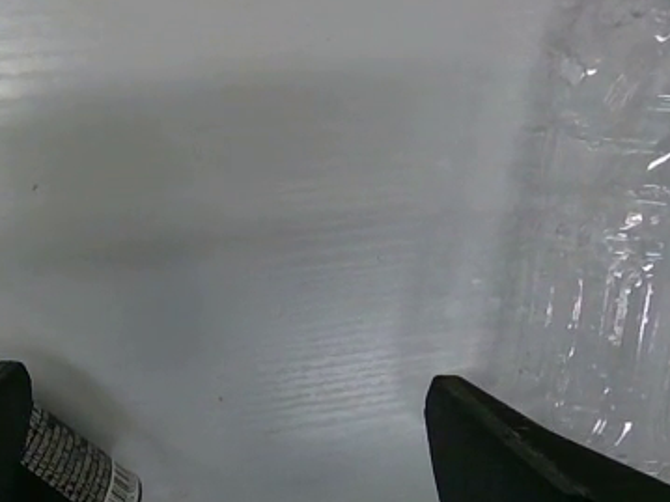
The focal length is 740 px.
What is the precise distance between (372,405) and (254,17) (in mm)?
133

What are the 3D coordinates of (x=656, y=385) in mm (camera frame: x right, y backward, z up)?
(127, -302, -54)

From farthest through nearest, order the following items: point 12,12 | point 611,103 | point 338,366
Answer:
point 611,103 → point 338,366 → point 12,12

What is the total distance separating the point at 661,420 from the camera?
306 millimetres

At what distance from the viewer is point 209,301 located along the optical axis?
0.745ft

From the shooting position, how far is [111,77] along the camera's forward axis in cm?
20.6

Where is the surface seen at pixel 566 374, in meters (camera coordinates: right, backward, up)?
(0.087, -0.284, -0.047)

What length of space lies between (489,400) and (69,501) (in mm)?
108

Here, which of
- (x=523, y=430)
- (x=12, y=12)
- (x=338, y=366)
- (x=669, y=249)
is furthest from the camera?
(x=669, y=249)

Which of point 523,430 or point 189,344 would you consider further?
point 189,344

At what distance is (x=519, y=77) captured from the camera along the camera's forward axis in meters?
0.256

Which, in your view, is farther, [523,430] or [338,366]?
[338,366]

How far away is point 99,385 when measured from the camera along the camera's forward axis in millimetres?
218

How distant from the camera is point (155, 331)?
0.728 ft

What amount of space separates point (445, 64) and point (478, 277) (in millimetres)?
73

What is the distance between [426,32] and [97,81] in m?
0.104

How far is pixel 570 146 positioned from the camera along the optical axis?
0.268m

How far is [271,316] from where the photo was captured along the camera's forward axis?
23.6cm

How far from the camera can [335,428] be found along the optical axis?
0.823 ft

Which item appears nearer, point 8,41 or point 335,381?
point 8,41

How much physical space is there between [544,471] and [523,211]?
181 millimetres

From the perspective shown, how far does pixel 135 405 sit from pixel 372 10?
0.469 feet

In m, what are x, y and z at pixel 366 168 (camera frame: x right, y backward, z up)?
(0.010, -0.240, 0.026)
